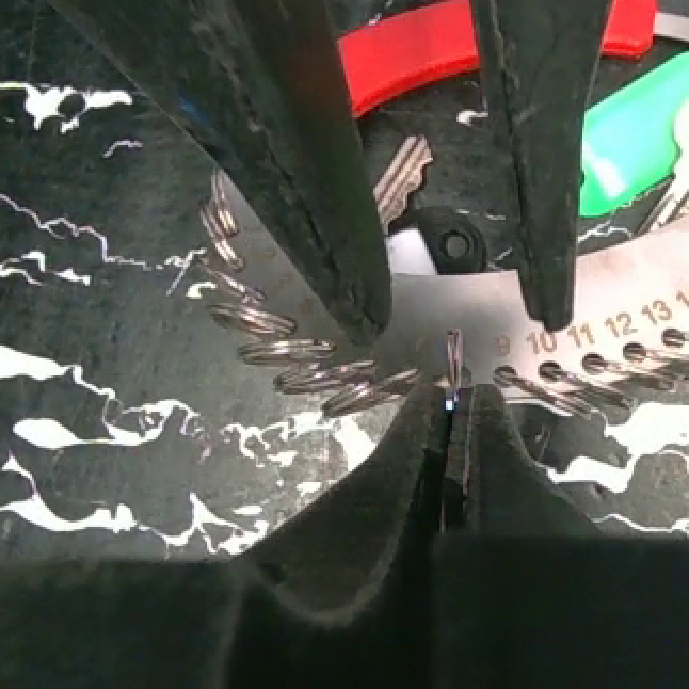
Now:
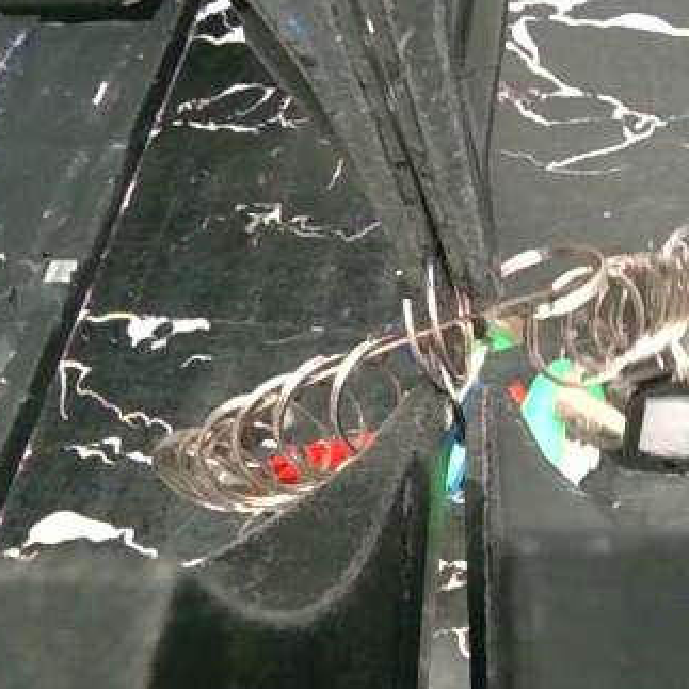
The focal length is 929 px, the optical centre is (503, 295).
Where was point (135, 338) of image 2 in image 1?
[37, 116]
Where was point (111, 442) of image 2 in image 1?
[34, 257]
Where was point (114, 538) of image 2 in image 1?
[60, 376]
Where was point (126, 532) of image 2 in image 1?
[74, 368]
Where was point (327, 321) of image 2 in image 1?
hidden
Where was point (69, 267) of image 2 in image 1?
out of view
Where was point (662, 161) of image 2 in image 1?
out of view
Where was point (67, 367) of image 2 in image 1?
out of view
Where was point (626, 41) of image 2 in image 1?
out of view
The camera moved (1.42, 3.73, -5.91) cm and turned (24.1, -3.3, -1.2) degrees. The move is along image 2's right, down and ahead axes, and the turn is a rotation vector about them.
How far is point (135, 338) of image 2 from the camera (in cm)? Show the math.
Same point in image 1: (37, 116)
Lens distortion: small
Without the rotation = (37, 116) rotated by (-24.1, 3.3, 1.2) degrees = (100, 503)
Parallax in y = 503 - 338 = 165 px
Pixels from centre = 503 - 295 = 208 px
Depth = (focal length · move down - pixels from centre · move ahead) / parallax = (929 · 3.73 - 208 · (-5.91)) / 165 = (3465.17 - (-1229.28)) / 165 = 4694.45 / 165 = 28.5 cm
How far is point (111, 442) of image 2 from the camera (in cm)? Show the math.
Same point in image 1: (34, 257)
Lens distortion: small
Without the rotation = (34, 257) rotated by (-24.1, 3.3, 1.2) degrees = (66, 651)
Parallax in y = 651 - 442 = 209 px
Pixels from centre = 651 - 295 = 356 px
Depth = (focal length · move down - pixels from centre · move ahead) / parallax = (929 · 3.73 - 356 · (-5.91)) / 209 = (3465.17 - (-2103.96)) / 209 = 5569.13 / 209 = 26.6 cm
